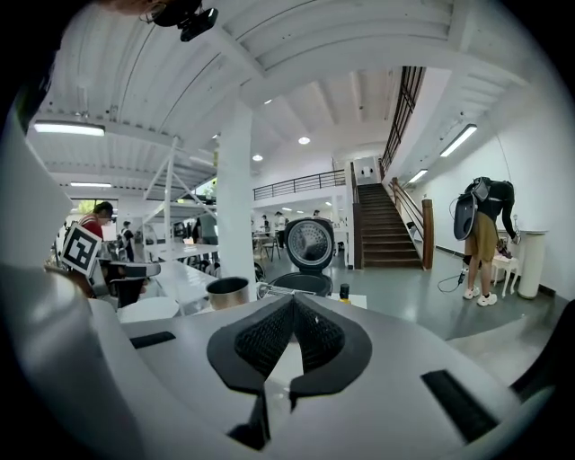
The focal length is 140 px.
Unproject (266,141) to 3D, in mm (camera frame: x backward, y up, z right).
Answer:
(-5830, 4222, -1371)

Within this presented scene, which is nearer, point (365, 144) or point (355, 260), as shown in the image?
point (355, 260)

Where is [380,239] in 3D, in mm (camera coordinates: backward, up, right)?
(-2842, -262, 2005)

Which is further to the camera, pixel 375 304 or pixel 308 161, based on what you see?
pixel 308 161

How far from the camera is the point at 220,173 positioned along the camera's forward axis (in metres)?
1.135

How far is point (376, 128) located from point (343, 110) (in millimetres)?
1676

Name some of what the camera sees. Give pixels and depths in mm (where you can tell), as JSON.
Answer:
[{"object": "pot", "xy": [229, 292]}, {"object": "cooker", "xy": [305, 283], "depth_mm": 621}]

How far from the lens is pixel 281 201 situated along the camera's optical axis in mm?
6879

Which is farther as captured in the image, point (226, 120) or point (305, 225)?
point (226, 120)

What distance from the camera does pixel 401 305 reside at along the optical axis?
4.157ft

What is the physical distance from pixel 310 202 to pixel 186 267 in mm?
5558

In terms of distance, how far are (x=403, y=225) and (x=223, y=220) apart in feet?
12.758

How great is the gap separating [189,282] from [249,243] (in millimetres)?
898

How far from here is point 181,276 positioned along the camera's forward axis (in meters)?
1.396

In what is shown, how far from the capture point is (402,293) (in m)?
1.465

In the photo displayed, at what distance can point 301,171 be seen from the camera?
642.7 centimetres

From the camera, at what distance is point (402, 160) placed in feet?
8.574

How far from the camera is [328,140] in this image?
5531 mm
